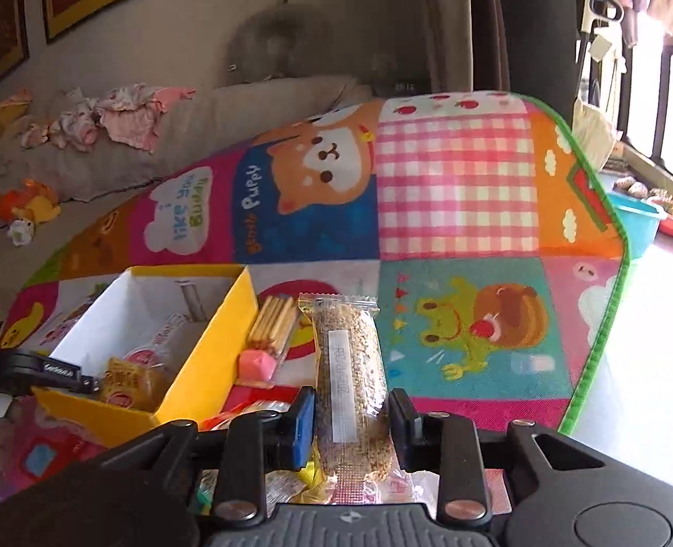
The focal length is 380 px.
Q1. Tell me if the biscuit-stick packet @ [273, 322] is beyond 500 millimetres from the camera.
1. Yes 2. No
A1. 2.

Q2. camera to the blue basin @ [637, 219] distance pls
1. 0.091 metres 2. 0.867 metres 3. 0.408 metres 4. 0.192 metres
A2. 2.

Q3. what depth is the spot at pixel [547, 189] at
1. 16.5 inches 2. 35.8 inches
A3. 1.

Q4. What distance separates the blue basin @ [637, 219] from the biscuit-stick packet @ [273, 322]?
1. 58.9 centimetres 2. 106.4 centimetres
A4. 2.

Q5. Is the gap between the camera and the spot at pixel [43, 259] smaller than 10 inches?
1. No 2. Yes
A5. 1.

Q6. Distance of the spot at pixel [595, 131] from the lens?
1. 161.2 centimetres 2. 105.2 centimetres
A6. 2.

